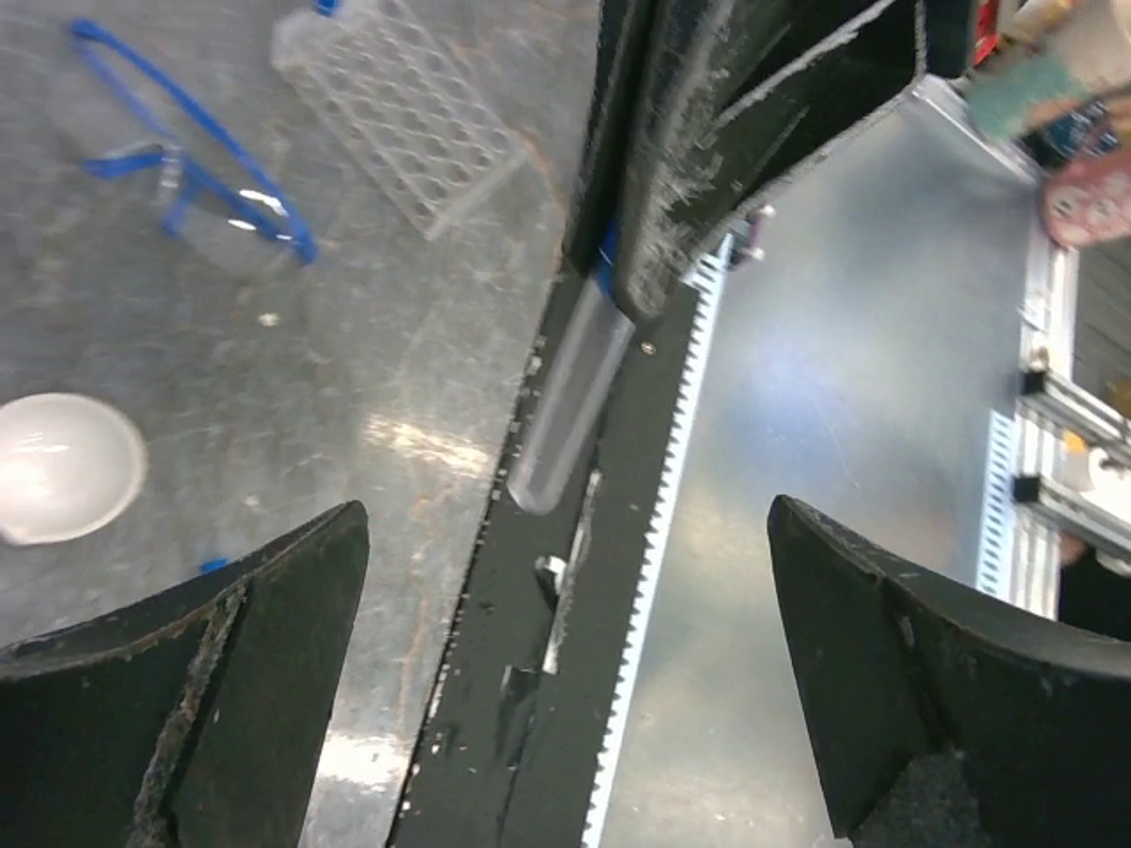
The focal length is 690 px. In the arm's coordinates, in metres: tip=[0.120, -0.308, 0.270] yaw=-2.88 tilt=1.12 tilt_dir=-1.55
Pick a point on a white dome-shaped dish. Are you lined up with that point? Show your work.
White dome-shaped dish: pixel (73, 454)
Spot straight below the gripper: (359, 540)
Offset right in the picture: about -0.133 m
Offset up in the picture: about 0.038 m
Picture right, in the arm's axes = (cos(yaw), sin(yaw)) = (cos(-2.88), sin(-2.88)) = (-0.966, -0.259)
Picture up, in the arm's axes = (-sin(yaw), cos(yaw)) = (0.259, -0.966)
Move = offset right * picture right + offset up * picture up = -0.133 * (-0.966, -0.259) + 0.038 * (0.259, -0.966) = (0.138, -0.002) m
New position = tip + move = (0.120, -0.308) + (0.138, -0.002) = (0.258, -0.310) m
Distance to move = sqrt(0.138^2 + (-0.002)^2) = 0.138 m
Lined up (within 0.02 m)? 0.138 >= 0.02, so no
